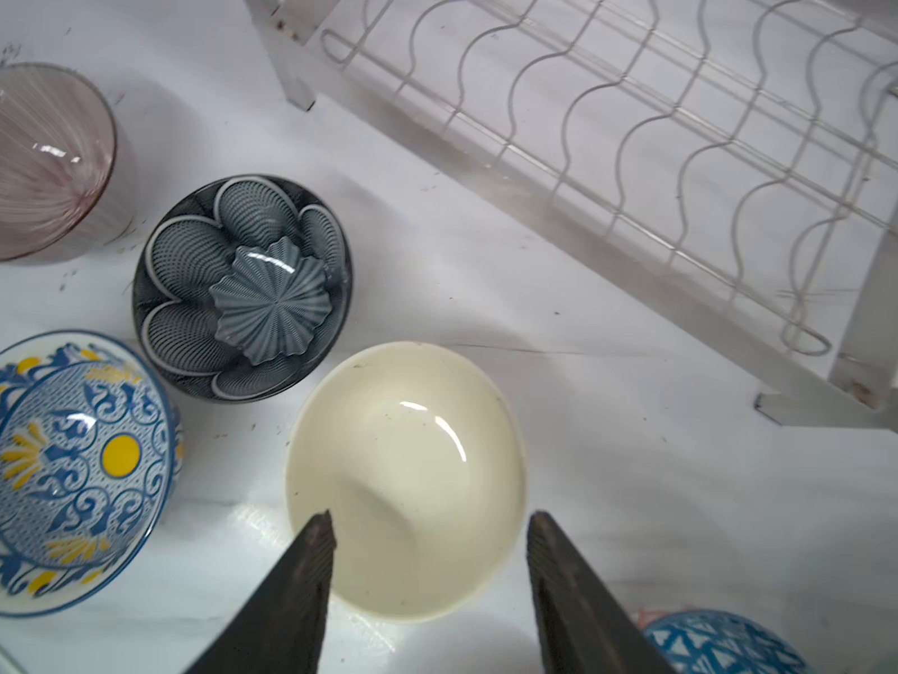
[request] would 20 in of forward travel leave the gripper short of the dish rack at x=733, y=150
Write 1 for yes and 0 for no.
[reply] 0
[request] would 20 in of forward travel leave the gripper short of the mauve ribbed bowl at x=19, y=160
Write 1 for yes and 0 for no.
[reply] 0
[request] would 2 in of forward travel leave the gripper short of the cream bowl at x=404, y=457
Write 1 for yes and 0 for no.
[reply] 1
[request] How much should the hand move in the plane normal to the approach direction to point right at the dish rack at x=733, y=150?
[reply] Right 228 mm / up 67 mm
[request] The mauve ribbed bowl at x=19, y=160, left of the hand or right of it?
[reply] Left
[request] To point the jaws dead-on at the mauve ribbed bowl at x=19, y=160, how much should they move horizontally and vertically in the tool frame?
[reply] Left 259 mm / up 64 mm
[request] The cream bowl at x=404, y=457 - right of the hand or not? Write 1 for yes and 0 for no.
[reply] 0
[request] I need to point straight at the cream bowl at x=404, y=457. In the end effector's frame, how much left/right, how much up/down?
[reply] Left 11 mm / down 89 mm
